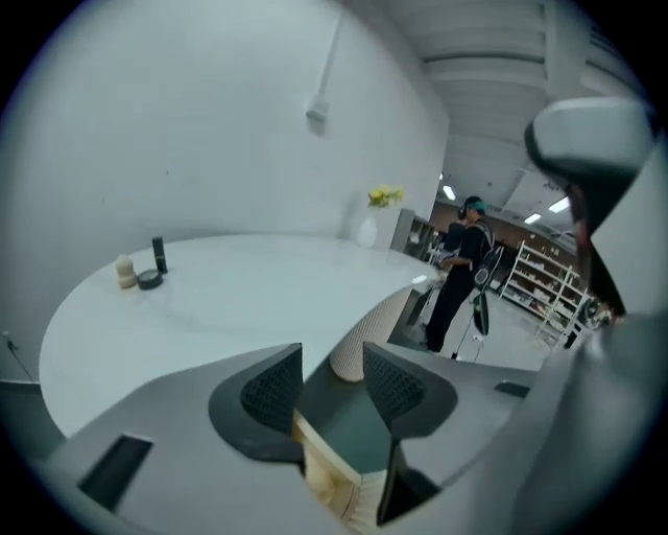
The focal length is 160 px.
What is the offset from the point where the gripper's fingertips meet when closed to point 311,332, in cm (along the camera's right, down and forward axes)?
(-3.8, 3.5, 9.9)

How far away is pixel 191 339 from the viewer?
14.5 cm

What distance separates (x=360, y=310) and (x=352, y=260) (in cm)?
27.4

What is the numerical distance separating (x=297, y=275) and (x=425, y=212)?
75.87 inches

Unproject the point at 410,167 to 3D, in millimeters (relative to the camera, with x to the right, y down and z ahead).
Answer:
(668, -872, 1143)

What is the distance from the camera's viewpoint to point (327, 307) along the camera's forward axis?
268 millimetres

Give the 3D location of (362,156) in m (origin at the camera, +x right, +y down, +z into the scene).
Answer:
(0.171, -0.651, 0.790)

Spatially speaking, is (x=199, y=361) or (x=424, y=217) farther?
(x=424, y=217)

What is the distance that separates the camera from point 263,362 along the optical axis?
69mm

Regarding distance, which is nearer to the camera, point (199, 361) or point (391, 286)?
point (199, 361)

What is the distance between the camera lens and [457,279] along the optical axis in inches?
46.50

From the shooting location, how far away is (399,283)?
0.43 m

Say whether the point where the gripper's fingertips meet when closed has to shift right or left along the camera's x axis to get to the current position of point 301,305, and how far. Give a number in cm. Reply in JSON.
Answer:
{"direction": "left", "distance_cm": 6.2}

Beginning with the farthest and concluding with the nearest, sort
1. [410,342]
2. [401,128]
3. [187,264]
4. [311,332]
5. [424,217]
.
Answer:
[424,217]
[410,342]
[401,128]
[187,264]
[311,332]

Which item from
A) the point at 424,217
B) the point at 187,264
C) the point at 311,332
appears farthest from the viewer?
the point at 424,217

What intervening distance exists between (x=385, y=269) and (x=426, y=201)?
161.9cm

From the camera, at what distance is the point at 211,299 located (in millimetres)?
217

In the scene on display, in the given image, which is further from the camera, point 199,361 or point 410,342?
point 410,342

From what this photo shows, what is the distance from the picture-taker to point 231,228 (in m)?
0.54

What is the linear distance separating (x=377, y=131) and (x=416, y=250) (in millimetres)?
1305

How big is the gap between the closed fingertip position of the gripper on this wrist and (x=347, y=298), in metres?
0.20

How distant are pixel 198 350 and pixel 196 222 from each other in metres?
0.52

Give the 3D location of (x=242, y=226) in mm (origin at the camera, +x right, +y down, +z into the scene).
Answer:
(-358, -170, 566)

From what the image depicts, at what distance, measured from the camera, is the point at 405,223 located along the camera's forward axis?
4.258 ft

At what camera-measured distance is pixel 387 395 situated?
0.07 metres

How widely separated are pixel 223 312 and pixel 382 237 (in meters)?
1.26

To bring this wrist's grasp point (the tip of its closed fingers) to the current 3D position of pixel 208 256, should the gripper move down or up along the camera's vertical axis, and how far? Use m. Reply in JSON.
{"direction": "up", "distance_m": 0.086}
